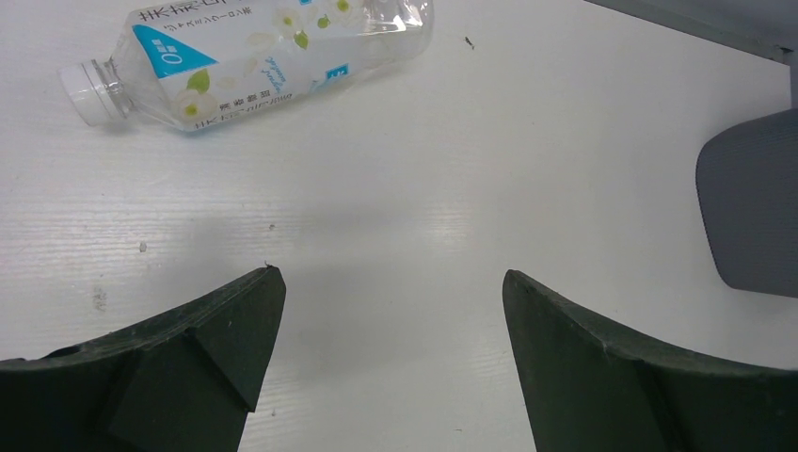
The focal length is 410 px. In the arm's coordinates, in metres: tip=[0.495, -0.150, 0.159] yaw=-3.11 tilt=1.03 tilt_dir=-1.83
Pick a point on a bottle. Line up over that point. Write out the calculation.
Bottle: pixel (215, 58)
Spot straight below the gripper: (307, 267)
Offset right in the image ~ -0.063 m
Offset up in the image ~ 0.106 m
Image right, in the arm's axes = (cos(yaw), sin(yaw)) = (cos(-3.11), sin(-3.11)) = (-1.000, -0.032)
Image up, in the arm's axes = (-sin(yaw), cos(yaw)) = (0.032, -1.000)
Move = offset right * image right + offset up * image up = -0.063 * (-1.000, -0.032) + 0.106 * (0.032, -1.000) = (0.066, -0.104) m
Goal = tip + move = (0.495, -0.150) + (0.066, -0.104) = (0.561, -0.254) m
Length of the move = sqrt(0.066**2 + (-0.104)**2) = 0.123 m
Lined up before moving (within 0.02 m)? 0.123 >= 0.02, so no
